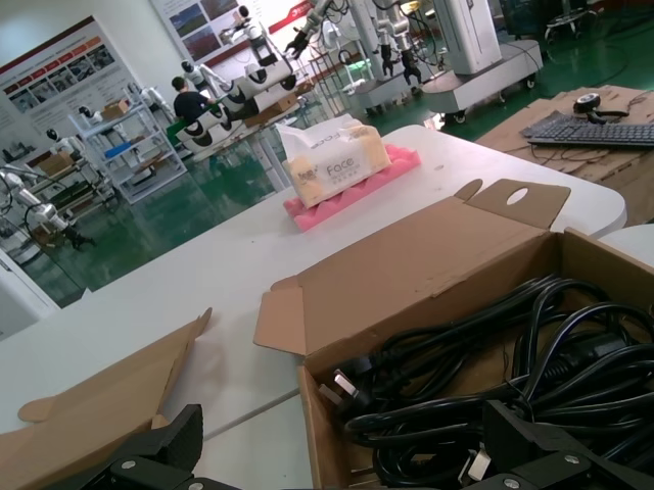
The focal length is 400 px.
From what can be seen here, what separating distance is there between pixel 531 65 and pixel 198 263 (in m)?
2.308

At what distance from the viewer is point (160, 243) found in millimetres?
3311

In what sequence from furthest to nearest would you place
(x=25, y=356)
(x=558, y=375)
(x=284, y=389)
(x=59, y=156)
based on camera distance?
(x=59, y=156), (x=25, y=356), (x=284, y=389), (x=558, y=375)

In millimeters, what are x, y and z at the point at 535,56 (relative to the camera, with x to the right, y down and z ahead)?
(1166, -1072, 2228)

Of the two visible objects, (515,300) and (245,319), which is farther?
(245,319)

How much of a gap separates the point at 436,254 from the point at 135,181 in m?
5.868

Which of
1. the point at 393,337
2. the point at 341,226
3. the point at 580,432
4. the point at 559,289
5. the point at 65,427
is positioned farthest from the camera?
the point at 341,226

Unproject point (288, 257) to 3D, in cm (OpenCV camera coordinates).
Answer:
(-6.0, 1.6, 60.4)

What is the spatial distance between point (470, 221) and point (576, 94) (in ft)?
4.694

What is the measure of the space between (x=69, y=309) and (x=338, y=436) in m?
0.801

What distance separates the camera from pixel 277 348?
349 millimetres

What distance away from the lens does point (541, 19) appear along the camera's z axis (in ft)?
9.173

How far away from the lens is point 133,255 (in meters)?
3.376

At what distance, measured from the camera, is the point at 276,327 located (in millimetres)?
388

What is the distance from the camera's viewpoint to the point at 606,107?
1.299 m

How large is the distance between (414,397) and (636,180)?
117.5 cm

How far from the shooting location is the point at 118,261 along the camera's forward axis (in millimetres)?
3421

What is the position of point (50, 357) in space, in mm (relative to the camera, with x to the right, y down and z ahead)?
(-494, 197, 703)

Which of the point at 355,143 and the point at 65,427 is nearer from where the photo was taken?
the point at 65,427

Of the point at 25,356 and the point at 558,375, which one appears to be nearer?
the point at 558,375

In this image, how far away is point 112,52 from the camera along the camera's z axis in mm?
5703

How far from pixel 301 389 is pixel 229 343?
0.697ft

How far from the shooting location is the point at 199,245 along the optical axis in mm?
832
